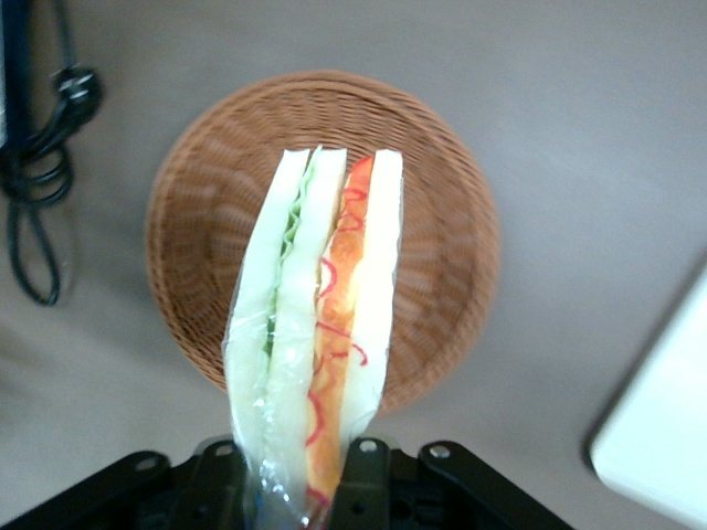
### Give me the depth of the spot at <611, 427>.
16.7 inches

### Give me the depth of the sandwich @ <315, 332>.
4.8 inches

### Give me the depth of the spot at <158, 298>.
14.5 inches

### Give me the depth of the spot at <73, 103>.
14.8 inches

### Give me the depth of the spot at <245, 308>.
4.9 inches

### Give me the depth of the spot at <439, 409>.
17.1 inches

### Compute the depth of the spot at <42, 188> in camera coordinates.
16.1 inches

